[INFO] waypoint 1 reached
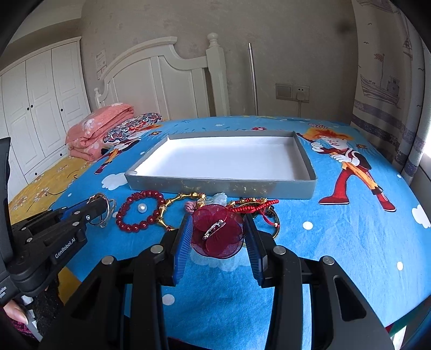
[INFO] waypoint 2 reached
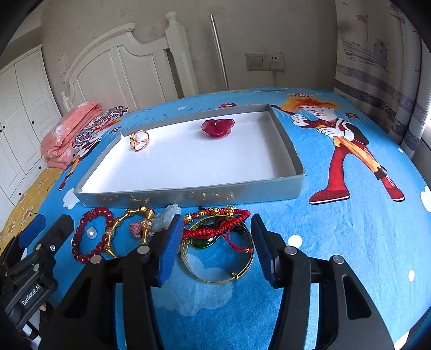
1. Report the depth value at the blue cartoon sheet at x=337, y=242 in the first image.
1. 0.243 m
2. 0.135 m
2
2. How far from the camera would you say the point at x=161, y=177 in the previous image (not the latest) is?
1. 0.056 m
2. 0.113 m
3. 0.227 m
3
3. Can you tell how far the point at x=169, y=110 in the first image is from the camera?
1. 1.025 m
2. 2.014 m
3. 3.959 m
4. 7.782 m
1
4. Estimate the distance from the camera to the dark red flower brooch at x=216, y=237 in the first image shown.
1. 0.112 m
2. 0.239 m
1
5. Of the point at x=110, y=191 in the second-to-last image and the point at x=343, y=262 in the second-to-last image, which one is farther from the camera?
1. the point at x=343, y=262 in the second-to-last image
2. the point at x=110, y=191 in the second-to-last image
2
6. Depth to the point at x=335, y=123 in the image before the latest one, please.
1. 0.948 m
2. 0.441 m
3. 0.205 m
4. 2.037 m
2
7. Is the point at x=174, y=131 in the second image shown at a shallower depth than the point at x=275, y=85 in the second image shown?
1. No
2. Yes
2
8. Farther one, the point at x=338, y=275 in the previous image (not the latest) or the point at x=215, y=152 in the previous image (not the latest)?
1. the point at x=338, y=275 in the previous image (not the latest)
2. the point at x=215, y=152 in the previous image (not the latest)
2
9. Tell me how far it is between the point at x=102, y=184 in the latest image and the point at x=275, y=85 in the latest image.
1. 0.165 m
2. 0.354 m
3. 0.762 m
3
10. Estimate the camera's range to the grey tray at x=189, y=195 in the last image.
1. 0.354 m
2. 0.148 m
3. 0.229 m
2
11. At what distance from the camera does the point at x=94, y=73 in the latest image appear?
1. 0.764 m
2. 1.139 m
1
